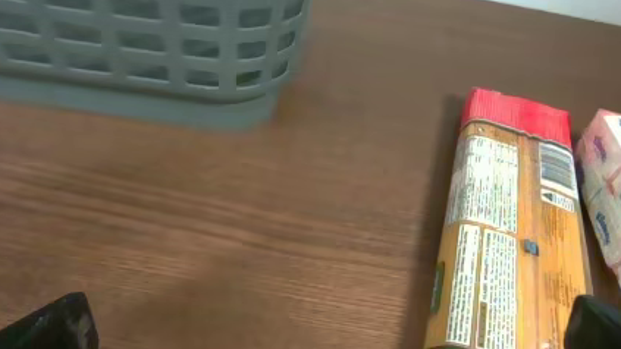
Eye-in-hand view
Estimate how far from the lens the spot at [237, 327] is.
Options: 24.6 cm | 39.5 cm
24.6 cm
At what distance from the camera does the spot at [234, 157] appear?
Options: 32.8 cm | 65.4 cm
32.8 cm
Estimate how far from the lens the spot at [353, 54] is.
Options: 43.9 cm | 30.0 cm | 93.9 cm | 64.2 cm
43.9 cm
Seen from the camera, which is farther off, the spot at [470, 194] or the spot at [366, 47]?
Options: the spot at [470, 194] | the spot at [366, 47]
the spot at [366, 47]
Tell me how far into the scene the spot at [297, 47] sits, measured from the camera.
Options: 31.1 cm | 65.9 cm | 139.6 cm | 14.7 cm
31.1 cm
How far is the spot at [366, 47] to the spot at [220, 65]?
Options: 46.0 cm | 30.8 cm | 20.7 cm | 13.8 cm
20.7 cm
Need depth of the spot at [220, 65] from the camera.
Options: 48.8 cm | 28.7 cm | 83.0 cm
28.7 cm
